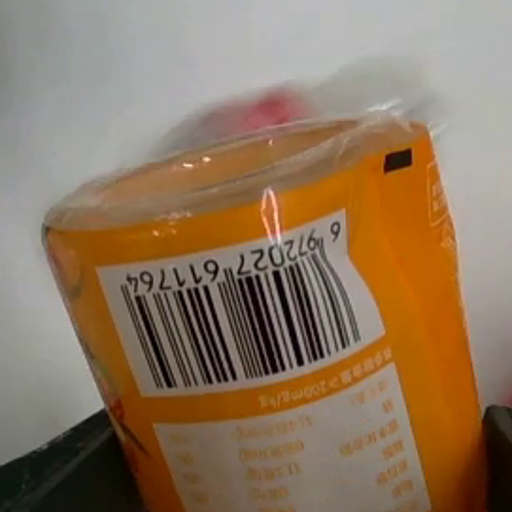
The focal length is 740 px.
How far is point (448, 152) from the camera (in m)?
0.403
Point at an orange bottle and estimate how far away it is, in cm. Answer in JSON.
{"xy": [259, 286], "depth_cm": 9.1}
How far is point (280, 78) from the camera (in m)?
0.376
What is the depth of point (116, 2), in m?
0.353
